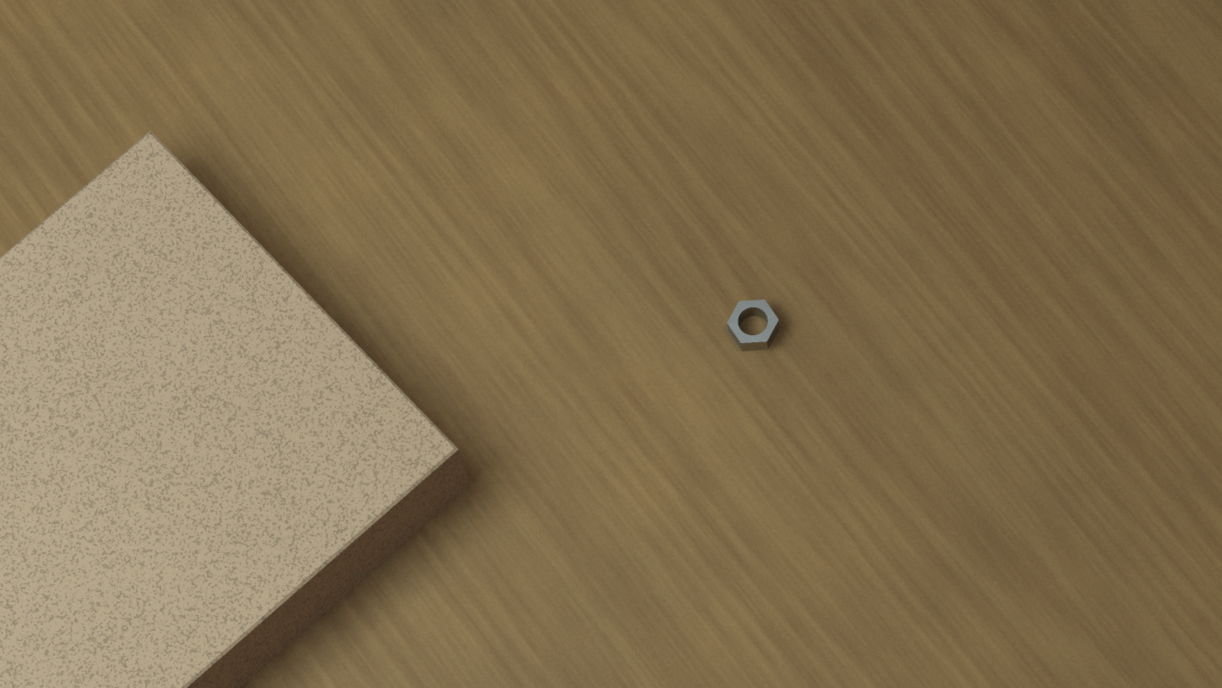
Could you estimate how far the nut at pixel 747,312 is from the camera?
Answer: Approximately 1.23 metres.
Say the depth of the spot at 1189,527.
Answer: 1.20 metres, roughly.
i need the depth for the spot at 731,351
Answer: It's roughly 1.23 metres from the lens.
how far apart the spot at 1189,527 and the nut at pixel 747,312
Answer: Best guess: 0.14 metres.
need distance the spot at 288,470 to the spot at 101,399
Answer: Around 0.06 metres.
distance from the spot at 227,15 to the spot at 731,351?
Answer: They're about 0.19 metres apart.
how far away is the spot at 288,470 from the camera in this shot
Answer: I'd estimate 1.20 metres.
